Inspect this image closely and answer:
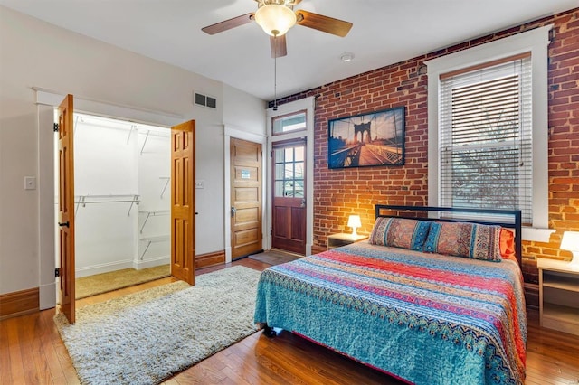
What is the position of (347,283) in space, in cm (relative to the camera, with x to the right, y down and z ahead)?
(41, 64, 192)

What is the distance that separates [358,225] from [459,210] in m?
1.22

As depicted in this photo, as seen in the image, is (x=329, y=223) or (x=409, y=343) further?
(x=329, y=223)

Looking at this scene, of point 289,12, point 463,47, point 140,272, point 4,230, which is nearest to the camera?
point 289,12

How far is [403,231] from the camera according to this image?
3025 mm

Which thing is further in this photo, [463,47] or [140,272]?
[140,272]

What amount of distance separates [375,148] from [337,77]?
1259 millimetres

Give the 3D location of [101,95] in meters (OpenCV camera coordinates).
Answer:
(-2.14, -1.11, 3.10)

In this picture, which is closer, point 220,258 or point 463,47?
point 463,47

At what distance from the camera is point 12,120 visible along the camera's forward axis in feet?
8.45

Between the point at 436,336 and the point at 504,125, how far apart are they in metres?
2.60

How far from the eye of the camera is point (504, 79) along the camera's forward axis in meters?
2.91

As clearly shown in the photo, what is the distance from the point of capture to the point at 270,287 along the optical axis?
2162 mm

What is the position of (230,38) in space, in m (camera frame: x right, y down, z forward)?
(-0.65, -1.70, 3.00)

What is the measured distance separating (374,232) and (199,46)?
9.90ft

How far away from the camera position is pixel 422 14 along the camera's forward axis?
2.60m

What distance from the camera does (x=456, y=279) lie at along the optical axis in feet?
6.47

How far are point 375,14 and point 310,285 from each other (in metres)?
2.54

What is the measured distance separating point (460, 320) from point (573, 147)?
236cm

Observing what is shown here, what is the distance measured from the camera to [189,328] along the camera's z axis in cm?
233

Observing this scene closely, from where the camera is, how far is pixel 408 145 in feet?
11.6

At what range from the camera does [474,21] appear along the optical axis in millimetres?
2703

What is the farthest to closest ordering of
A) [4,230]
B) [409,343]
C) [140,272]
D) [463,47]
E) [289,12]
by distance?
[140,272] → [463,47] → [4,230] → [289,12] → [409,343]
